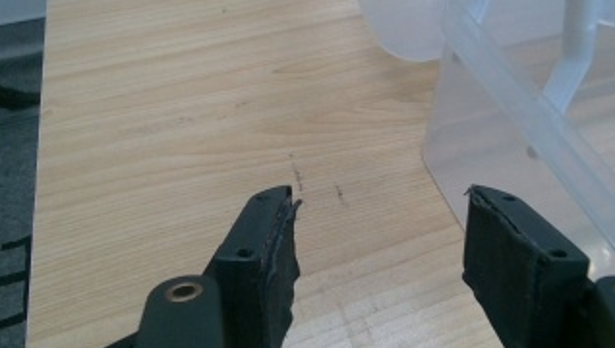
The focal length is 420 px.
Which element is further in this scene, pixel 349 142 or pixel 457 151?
pixel 349 142

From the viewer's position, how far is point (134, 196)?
0.830 feet

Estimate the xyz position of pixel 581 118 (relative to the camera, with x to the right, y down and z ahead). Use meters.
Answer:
(0.186, -0.038, 0.273)

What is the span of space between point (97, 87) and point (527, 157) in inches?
11.20

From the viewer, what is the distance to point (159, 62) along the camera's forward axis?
32.5 cm

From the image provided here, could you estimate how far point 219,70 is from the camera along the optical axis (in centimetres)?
31.8

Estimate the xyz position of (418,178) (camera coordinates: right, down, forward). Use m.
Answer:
(0.067, 0.003, 0.250)

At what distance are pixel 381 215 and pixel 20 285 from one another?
34.63 inches

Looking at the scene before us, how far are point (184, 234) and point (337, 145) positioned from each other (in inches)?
4.18

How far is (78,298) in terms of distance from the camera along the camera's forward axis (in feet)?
0.71

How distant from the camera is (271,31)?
0.34m

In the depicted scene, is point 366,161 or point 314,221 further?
point 366,161

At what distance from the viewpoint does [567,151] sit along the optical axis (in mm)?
133

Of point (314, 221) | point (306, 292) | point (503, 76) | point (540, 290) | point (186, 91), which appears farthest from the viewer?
point (186, 91)

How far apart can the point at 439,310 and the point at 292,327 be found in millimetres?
73

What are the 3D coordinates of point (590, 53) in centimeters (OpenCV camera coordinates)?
(9.5, -4.1, 13.5)

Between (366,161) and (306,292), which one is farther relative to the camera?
(366,161)

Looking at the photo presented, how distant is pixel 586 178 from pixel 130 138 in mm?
256

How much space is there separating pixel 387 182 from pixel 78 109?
21.6cm

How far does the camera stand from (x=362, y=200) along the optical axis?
0.24 meters

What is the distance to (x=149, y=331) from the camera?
0.201ft

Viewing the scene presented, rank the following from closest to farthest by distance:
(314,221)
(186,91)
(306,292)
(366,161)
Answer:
1. (306,292)
2. (314,221)
3. (366,161)
4. (186,91)

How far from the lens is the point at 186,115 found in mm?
292
